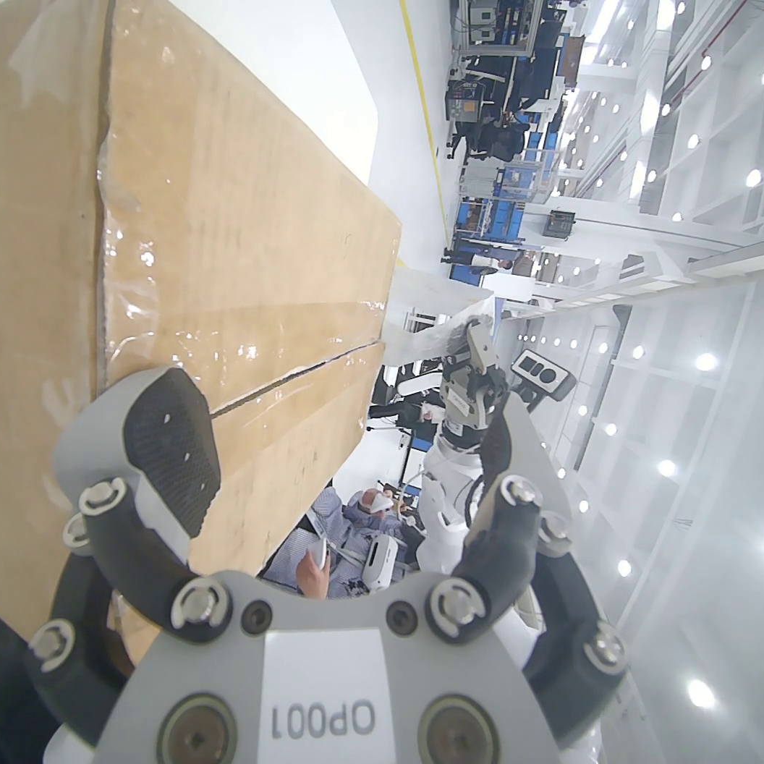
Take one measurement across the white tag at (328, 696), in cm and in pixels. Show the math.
True size ~ 1.9 cm
Endpoints: (262, 696), (389, 696)
Size in pixels = 389 - 262 = 127 px
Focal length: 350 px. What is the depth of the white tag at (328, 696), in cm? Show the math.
Depth = focal length * true size / size in pixels = 350 * 1.9 / 127 = 5.2 cm
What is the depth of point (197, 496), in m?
0.103
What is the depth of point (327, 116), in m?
0.482
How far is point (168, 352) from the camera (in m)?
0.103
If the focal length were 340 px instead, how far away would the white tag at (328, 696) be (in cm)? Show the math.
Depth = focal length * true size / size in pixels = 340 * 1.9 / 127 = 5.1 cm
